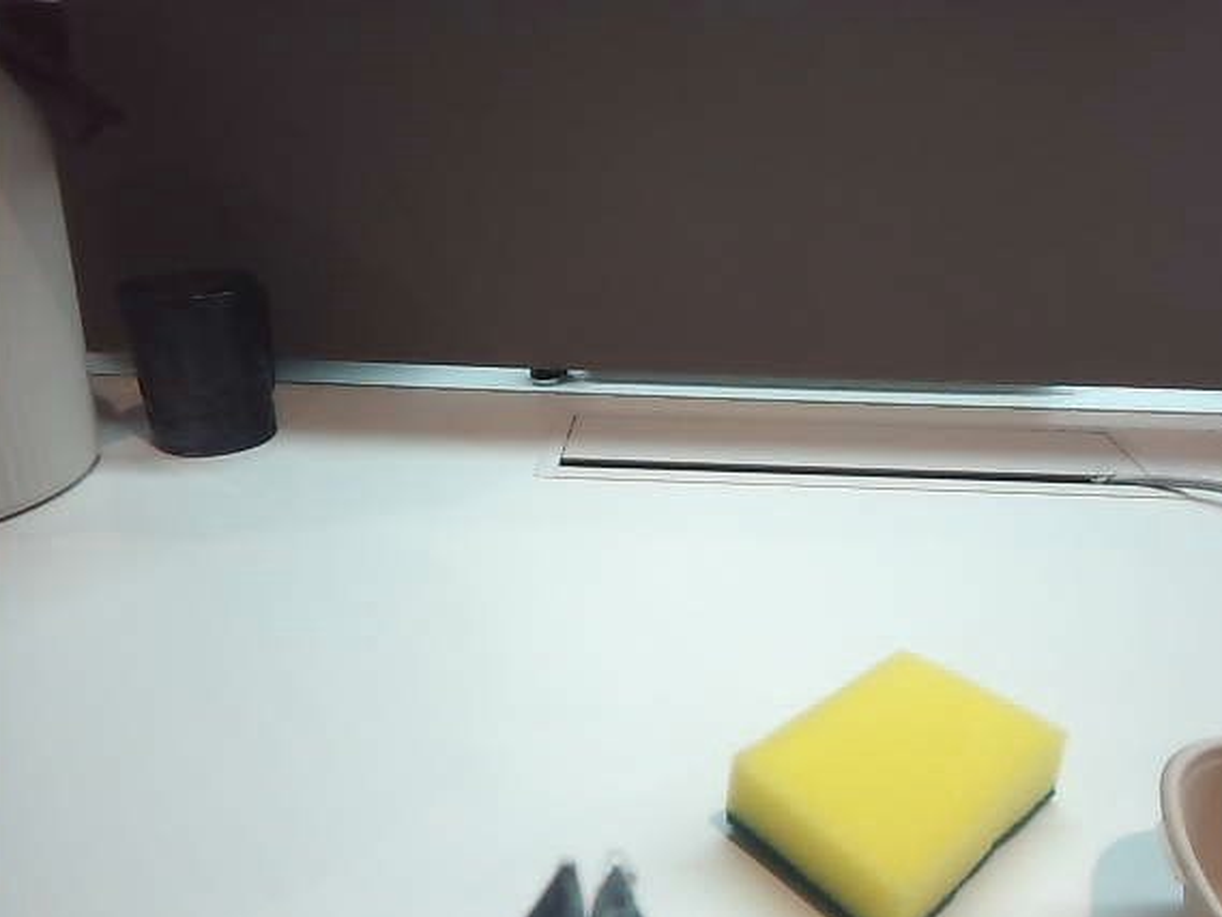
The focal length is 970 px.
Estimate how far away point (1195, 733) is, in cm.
39.1
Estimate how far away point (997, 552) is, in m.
0.526
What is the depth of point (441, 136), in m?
0.649
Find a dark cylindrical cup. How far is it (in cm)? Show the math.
Pixel: (200, 323)
Edges: (190, 274), (209, 454)
Size in pixels = √((209 − 190)² + (454 − 274)²) = 181 px
Real size ≈ 11.1 cm
Distance = focal length × real size / size in pixels = 970 × 11.1 / 181 = 59.5 cm
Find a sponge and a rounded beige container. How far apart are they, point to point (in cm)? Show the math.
Sponge: pixel (877, 799), depth ≈ 30.4 cm
Rounded beige container: pixel (41, 428), depth ≈ 52.7 cm
Offset across the image ≈ 42.9 cm
Depth offset = 52.7 − 30.4 = 22.3 cm
Total distance = √(offset across the image² + depth offset²) = √(42.9² + 22.3²) = 48.3 cm
